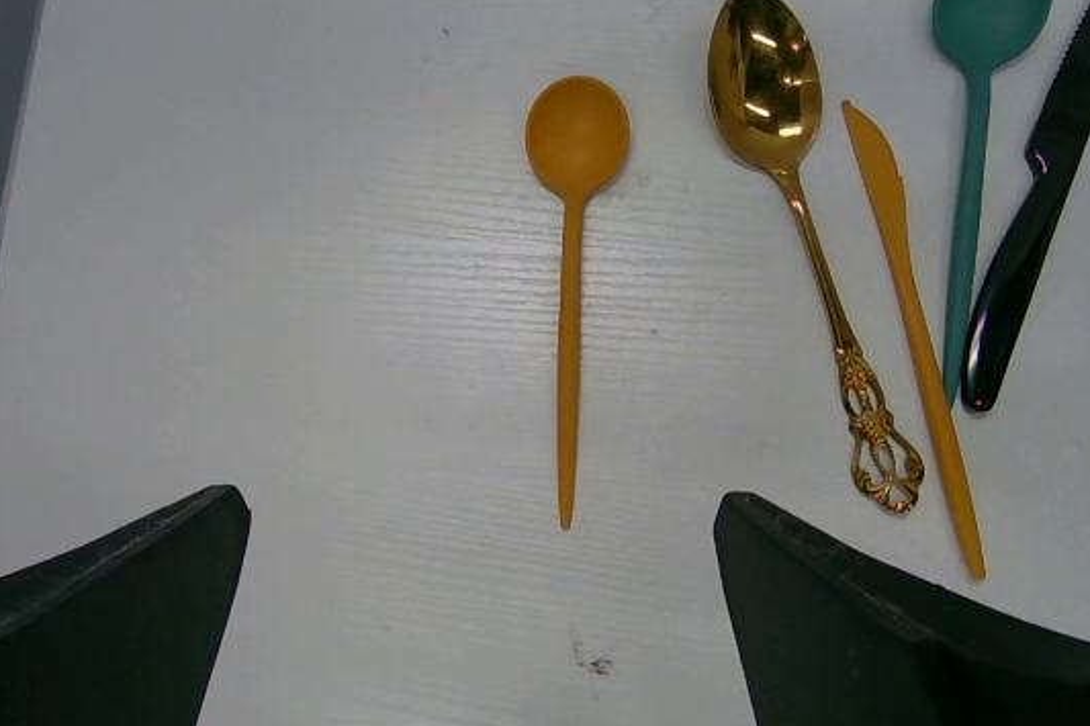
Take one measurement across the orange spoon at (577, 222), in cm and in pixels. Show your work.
Actual size ≈ 14.7 cm
Edge pixels: (577, 76), (577, 452)
Apparent size = 452 − 76 = 376 px
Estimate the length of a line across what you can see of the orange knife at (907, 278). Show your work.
Actual size ≈ 17.8 cm
Edge pixels: (864, 113), (985, 568)
Apparent size = √((985 − 864)² + (568 − 113)²) = 471 px
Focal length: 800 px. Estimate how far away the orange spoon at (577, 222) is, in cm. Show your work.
Depth = focal length × actual size ÷ apparent size = 800 × 14.7 ÷ 376 = 31.3 cm
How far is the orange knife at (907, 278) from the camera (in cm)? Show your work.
Depth = focal length × actual size ÷ apparent size = 800 × 17.8 ÷ 471 = 30.2 cm
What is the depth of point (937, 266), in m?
0.30
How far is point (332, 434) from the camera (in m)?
0.33
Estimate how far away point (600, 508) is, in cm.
30.8
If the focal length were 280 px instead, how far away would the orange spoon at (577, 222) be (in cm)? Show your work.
Depth = focal length × actual size ÷ apparent size = 280 × 14.7 ÷ 376 = 10.9 cm
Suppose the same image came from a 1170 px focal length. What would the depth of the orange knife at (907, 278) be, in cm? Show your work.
Depth = focal length × actual size ÷ apparent size = 1170 × 17.8 ÷ 471 = 44.2 cm
